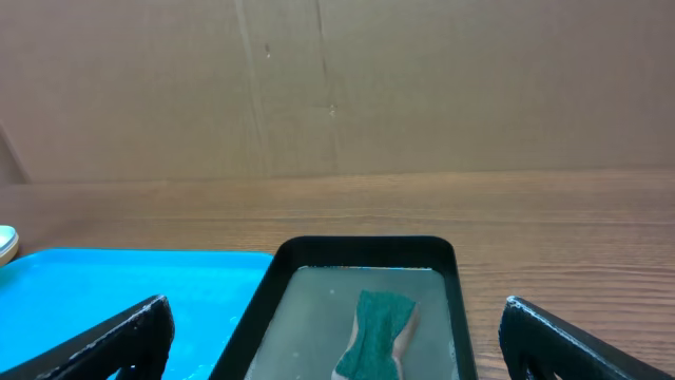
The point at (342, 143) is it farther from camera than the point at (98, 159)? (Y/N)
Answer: N
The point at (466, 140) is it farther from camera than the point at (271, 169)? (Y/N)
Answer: N
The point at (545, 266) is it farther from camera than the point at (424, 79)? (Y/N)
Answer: N
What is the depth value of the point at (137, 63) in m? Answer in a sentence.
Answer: The point at (137, 63) sits about 0.650m away.
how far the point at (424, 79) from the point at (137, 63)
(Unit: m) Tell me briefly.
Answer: Just about 0.536m.
